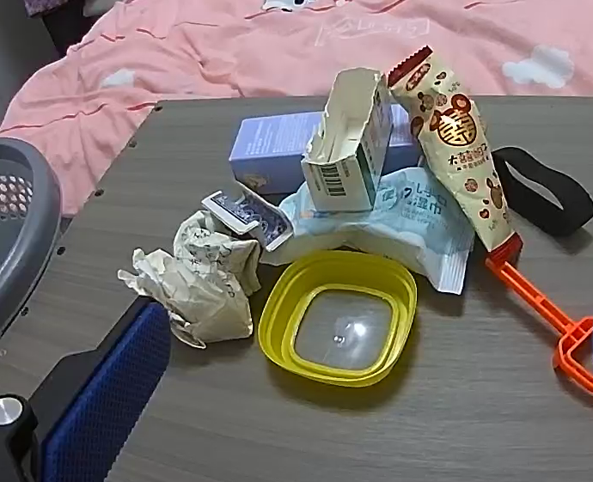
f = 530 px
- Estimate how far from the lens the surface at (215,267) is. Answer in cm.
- about 26.1 centimetres
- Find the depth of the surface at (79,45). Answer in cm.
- about 83.4 centimetres
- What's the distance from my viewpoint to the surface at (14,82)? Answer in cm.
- about 153.2 centimetres
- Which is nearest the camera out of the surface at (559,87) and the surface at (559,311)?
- the surface at (559,311)
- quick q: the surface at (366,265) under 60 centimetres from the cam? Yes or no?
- yes
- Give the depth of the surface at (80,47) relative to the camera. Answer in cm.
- about 82.0 centimetres
